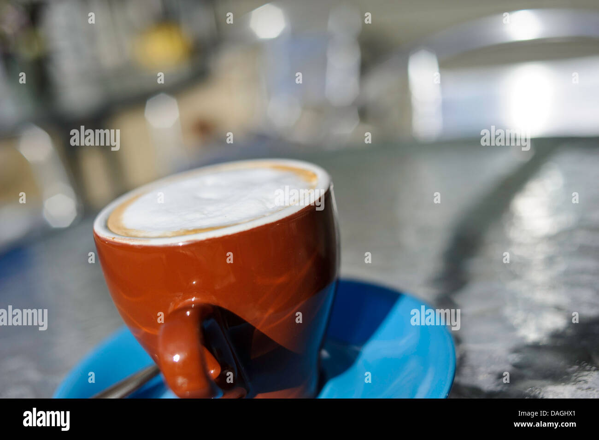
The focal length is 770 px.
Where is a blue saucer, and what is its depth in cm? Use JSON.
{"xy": [344, 351], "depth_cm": 31.3}
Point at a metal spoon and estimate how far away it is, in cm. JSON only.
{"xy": [129, 384], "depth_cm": 29.2}
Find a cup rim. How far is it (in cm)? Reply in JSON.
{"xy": [207, 234], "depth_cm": 25.5}
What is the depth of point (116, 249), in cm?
26.6
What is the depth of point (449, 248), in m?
0.393
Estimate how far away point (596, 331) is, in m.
0.298
